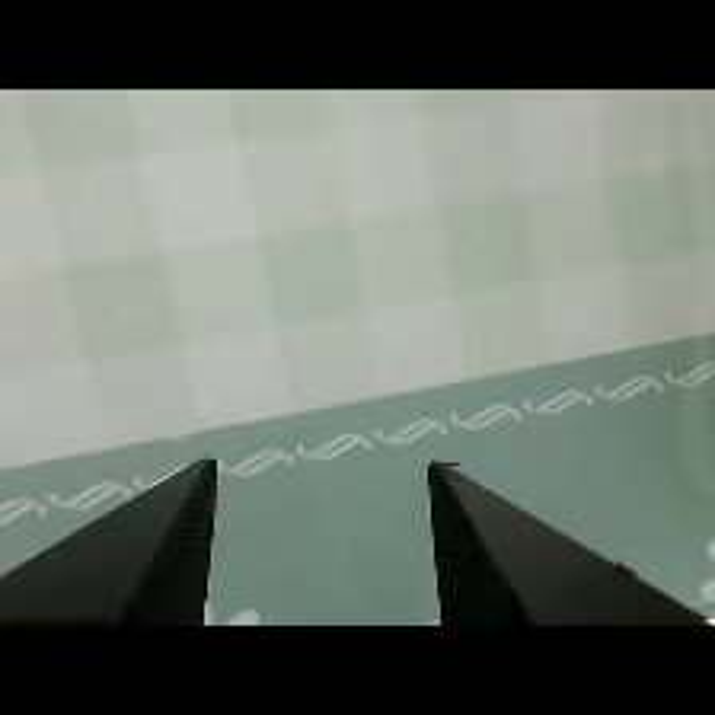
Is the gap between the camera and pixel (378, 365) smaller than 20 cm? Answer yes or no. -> no
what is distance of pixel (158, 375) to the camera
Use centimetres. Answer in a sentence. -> Pixel (158, 375) sits 31.8 cm from the camera.
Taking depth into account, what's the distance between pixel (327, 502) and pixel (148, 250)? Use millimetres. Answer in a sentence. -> The distance of pixel (327, 502) from pixel (148, 250) is about 132 mm.
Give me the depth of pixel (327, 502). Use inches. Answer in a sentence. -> Pixel (327, 502) sits 13.3 in from the camera.
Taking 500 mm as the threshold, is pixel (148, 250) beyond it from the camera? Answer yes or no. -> no
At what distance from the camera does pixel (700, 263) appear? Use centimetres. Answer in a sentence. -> Pixel (700, 263) has a depth from the camera of 35.3 cm.
